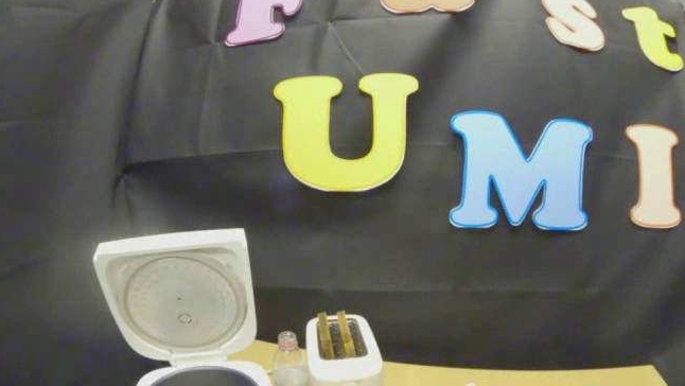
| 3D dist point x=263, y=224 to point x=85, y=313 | 25.0 inches. |
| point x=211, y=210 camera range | 35.8 inches. |
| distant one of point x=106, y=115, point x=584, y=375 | Point x=106, y=115. |
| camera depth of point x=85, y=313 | 28.3 inches. |
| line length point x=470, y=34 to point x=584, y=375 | 40.2 inches. |
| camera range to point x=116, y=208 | 35.5 inches. |
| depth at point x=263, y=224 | 34.7 inches. |
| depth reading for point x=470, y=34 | 28.7 inches. |
